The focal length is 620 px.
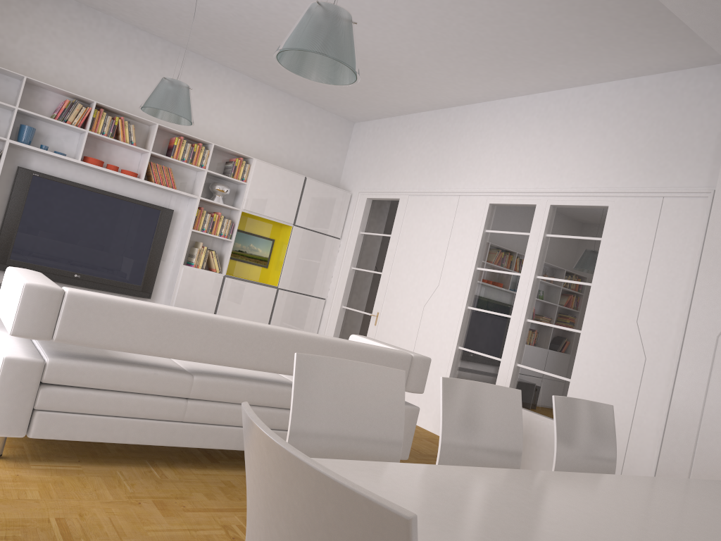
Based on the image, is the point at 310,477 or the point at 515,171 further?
the point at 515,171

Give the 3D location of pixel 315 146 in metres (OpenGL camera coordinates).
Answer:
(-0.61, 1.51, -8.49)

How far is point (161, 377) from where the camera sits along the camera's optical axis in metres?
3.31

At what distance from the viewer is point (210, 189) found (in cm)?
747

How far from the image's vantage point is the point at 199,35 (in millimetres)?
6825

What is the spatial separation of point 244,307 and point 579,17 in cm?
495

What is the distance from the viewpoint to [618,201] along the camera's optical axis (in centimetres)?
515

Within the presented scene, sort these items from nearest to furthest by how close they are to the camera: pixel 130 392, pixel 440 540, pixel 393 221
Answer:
pixel 440 540
pixel 130 392
pixel 393 221

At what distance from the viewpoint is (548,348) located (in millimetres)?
5424

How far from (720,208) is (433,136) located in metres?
3.59

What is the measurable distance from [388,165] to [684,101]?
147 inches

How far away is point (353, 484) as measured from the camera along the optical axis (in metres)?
0.78

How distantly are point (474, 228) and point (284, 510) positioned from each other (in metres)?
5.68

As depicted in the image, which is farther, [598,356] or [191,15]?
[191,15]

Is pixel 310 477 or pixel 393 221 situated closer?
pixel 310 477

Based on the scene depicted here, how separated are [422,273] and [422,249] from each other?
292 millimetres

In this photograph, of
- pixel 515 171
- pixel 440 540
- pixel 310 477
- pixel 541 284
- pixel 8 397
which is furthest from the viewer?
pixel 515 171

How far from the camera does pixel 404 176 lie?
24.9 feet

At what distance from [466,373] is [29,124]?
16.9ft

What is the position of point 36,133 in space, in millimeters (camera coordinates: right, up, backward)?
(-3381, 1292, -6510)

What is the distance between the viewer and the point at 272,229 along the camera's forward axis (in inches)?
320

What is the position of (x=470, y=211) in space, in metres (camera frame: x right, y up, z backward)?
(1.15, 0.48, -6.52)

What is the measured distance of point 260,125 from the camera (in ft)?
26.3
